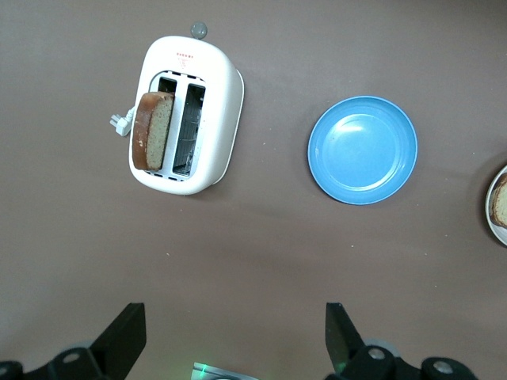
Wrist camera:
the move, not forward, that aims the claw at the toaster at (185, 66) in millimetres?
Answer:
left 86 mm, up 212 mm
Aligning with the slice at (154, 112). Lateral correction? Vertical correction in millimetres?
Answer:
left 116 mm, up 142 mm
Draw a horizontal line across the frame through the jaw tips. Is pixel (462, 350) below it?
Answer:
yes
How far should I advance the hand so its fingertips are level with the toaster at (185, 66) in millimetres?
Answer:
272 mm
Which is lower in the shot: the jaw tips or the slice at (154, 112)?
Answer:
the jaw tips
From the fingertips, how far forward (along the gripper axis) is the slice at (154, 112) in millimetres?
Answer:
225 mm
